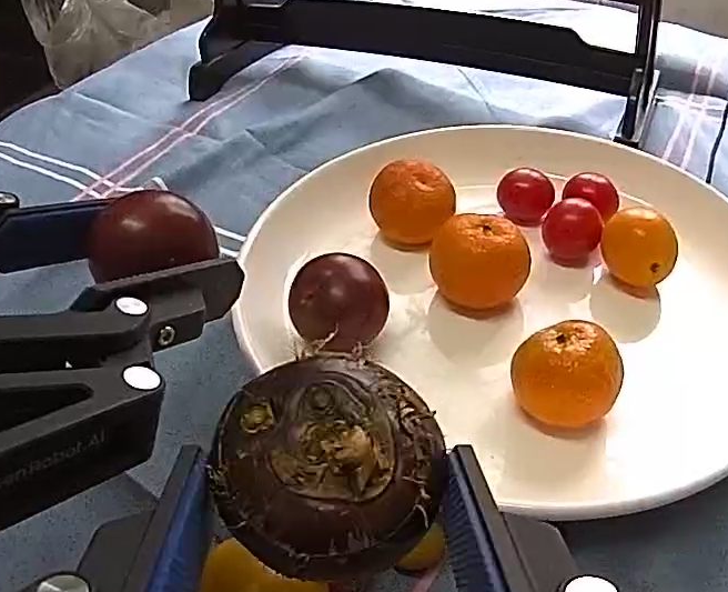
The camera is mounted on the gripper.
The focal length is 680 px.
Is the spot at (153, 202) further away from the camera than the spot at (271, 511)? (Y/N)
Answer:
Y
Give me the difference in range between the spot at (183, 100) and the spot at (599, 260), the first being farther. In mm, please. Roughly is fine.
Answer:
Depth difference is 199 millimetres.
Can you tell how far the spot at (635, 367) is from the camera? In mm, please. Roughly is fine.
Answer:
Estimated at 278 millimetres.
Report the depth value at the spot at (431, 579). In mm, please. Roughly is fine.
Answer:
Its depth is about 220 millimetres.
